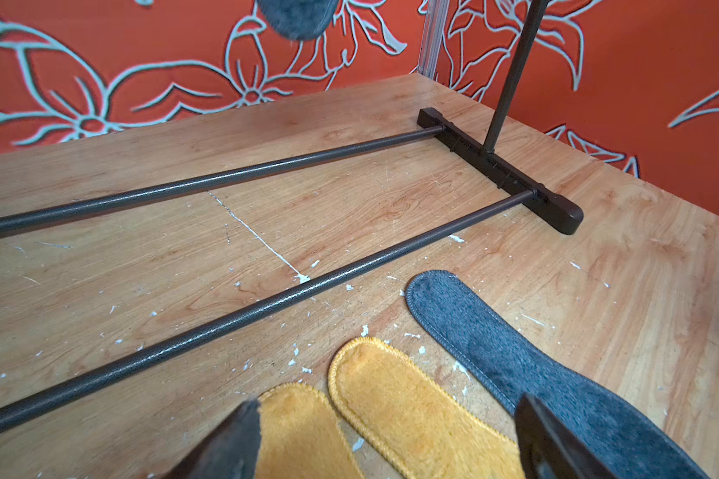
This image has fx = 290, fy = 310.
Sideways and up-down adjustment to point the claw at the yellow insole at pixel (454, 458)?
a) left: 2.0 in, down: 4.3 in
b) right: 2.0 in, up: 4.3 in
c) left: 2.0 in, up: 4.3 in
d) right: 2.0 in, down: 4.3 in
d)
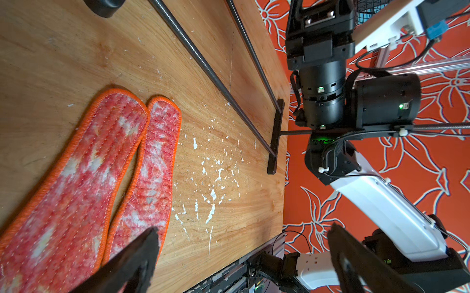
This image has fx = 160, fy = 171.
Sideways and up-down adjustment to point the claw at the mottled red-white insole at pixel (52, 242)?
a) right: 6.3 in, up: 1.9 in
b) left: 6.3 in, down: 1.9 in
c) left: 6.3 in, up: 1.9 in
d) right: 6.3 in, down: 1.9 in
b)
